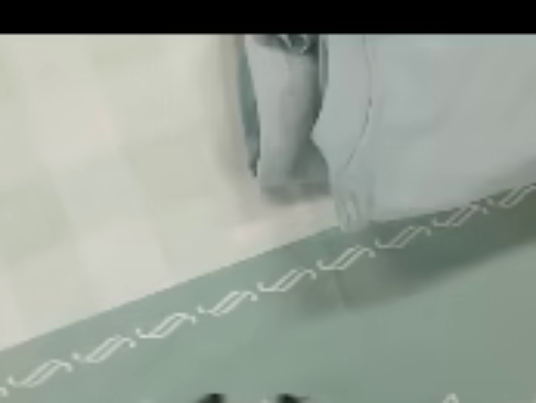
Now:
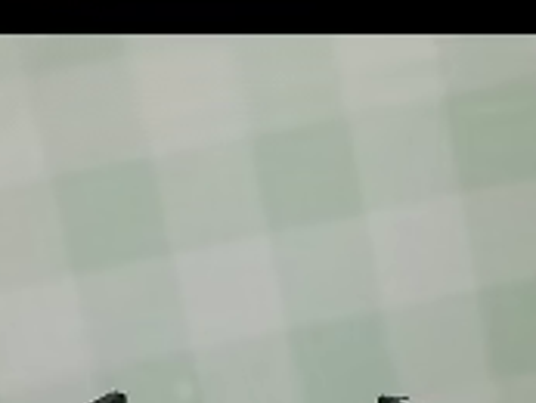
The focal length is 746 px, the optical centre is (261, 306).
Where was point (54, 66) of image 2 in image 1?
out of view
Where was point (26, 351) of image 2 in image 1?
out of view
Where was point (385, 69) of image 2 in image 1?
out of view
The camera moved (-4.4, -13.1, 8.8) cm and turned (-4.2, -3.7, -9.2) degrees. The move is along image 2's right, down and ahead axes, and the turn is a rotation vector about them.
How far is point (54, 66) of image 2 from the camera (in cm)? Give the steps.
Match in image 1: out of view, so can't triangulate
Depth by eye ≈ 28.6 cm
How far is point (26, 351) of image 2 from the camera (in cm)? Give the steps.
Match in image 1: out of view, so can't triangulate
Depth by eye ≈ 29.7 cm
